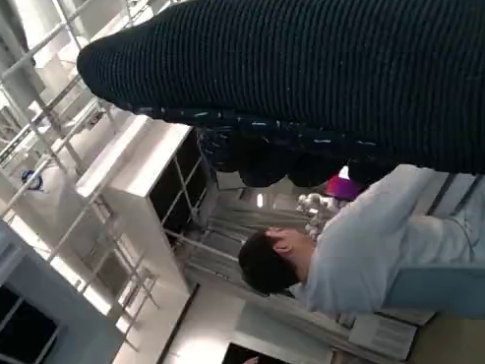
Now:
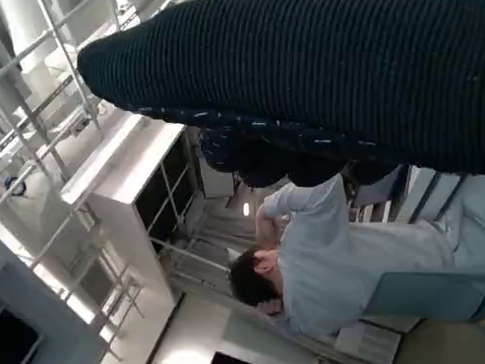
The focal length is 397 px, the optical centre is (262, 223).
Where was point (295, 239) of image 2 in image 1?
moved
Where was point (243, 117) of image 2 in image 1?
on the gripper
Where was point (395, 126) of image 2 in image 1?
on the gripper
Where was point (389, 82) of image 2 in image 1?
on the gripper
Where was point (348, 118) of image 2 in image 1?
on the gripper
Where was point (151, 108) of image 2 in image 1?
on the gripper
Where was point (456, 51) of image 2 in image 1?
on the gripper
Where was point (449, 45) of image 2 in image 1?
on the gripper
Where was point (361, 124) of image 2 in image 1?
on the gripper
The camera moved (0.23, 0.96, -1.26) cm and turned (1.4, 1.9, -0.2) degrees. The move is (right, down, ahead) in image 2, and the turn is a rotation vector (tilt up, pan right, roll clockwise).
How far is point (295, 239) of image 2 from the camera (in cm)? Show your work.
Same point in image 1: it moved, so can't triangulate
Depth by eye ≈ 110.9 cm
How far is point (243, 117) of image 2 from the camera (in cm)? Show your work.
Same point in image 1: it moves with the camera, so can't triangulate
Depth by eye ≈ 7.8 cm
